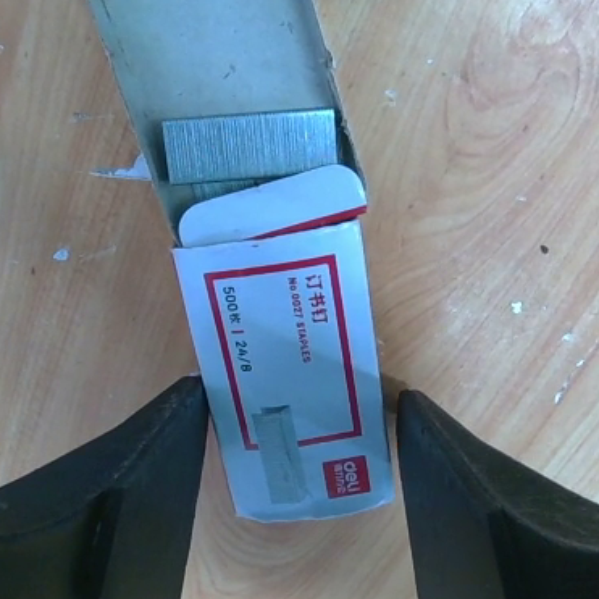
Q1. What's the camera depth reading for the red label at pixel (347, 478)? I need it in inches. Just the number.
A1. 5.7

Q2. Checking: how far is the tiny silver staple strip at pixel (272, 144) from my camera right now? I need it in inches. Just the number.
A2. 4.8

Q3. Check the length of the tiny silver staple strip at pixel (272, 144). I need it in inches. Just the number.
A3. 1.3

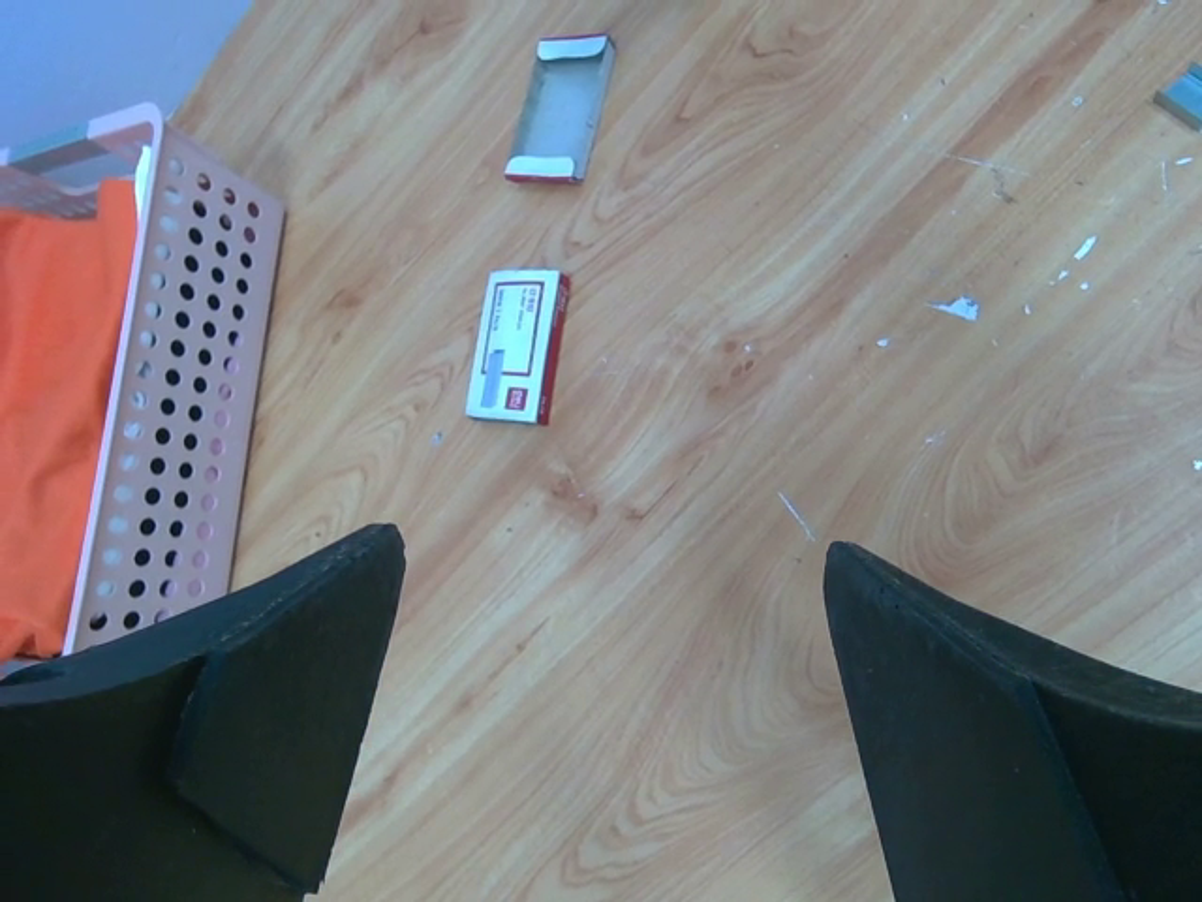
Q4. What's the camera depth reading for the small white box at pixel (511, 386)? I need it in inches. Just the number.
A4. 12.7

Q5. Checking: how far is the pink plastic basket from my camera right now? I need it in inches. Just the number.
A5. 14.1

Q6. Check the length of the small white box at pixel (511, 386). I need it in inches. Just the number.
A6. 2.7

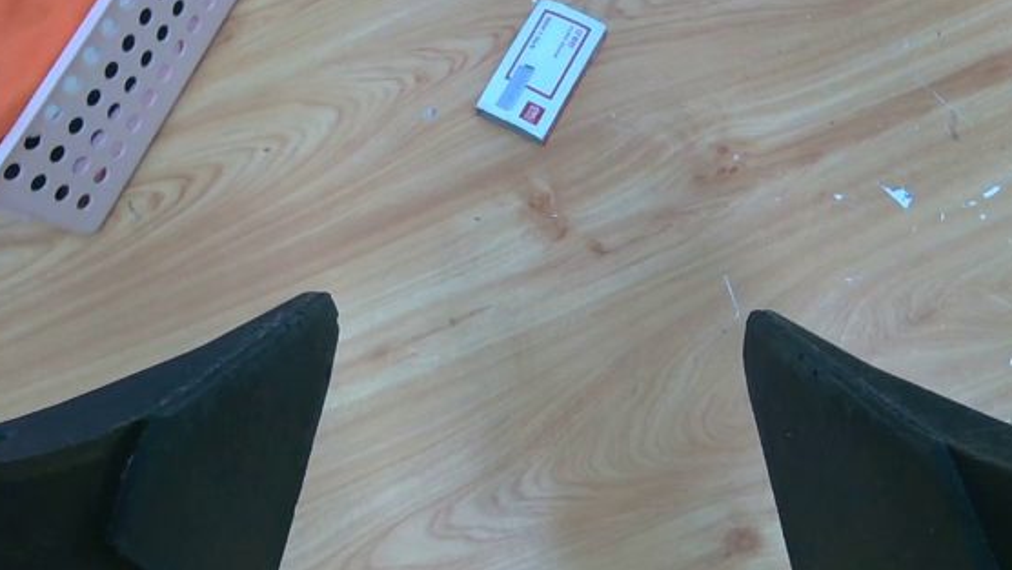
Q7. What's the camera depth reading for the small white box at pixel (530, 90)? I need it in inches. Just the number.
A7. 13.8

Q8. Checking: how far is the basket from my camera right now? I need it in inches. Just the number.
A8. 12.7

